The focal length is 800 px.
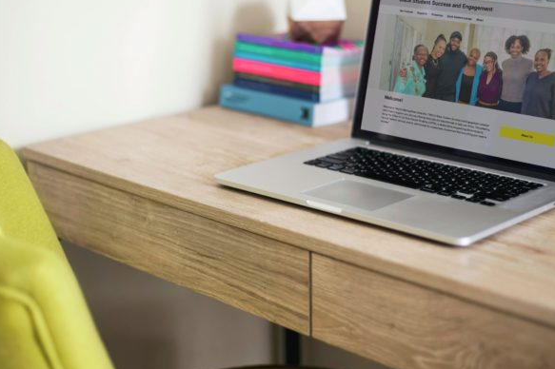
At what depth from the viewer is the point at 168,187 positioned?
43.9 inches

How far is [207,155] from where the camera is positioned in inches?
49.8

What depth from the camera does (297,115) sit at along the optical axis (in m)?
1.45

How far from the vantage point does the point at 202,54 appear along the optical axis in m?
1.58

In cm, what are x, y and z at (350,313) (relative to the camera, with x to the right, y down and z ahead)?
(9, 15, 93)

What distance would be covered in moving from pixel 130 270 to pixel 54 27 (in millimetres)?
493

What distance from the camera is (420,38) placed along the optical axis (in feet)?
4.00

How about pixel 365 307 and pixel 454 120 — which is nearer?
pixel 365 307

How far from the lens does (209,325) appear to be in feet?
5.70

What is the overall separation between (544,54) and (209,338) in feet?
3.21

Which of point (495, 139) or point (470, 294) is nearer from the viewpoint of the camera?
point (470, 294)

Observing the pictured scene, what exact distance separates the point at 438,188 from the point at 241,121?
1.70 ft

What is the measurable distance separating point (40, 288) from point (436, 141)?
0.74 meters

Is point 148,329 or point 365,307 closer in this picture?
point 365,307

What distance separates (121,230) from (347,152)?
0.37 m

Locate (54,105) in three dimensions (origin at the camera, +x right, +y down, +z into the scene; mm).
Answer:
(-382, -137, 1369)

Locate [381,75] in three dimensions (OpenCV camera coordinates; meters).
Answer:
(0.17, -0.17, 1.26)

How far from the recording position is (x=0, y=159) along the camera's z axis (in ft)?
3.31

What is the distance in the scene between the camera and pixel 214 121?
1478mm

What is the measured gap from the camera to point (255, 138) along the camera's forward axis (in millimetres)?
1359

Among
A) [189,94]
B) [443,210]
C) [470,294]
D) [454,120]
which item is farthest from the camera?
[189,94]

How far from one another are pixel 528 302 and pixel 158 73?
937 mm

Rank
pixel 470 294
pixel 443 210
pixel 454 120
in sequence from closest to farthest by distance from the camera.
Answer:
pixel 470 294 → pixel 443 210 → pixel 454 120
